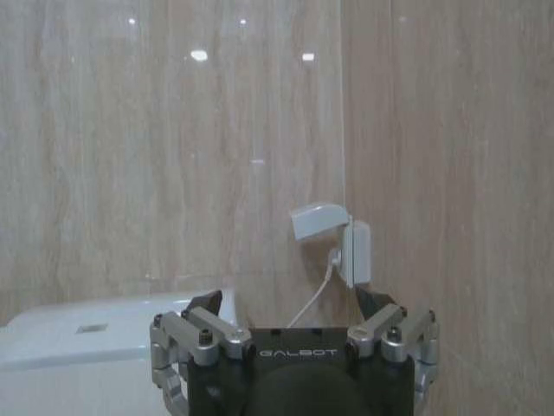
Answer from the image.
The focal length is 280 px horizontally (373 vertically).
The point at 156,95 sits 23.3 in from the camera.
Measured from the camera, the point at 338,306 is 23.5 in away.
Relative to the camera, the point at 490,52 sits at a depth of 9.7 in.
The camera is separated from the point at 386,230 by 18.5 in.
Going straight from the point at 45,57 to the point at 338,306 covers 28.8 in.
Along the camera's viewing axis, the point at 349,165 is 24.0 in out.
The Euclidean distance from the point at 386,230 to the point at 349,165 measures 6.9 in.
